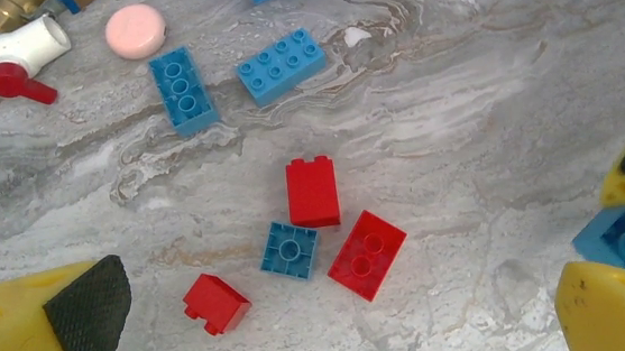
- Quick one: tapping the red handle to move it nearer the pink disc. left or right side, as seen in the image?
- left
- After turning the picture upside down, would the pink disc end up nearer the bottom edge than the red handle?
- yes
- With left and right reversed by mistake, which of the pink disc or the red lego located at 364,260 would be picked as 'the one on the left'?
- the red lego
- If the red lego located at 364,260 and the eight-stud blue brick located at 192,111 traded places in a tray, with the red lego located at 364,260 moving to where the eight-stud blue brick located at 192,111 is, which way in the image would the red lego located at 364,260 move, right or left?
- left
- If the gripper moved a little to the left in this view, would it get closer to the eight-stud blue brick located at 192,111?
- yes
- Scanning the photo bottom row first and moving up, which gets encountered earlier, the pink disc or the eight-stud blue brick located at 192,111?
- the eight-stud blue brick
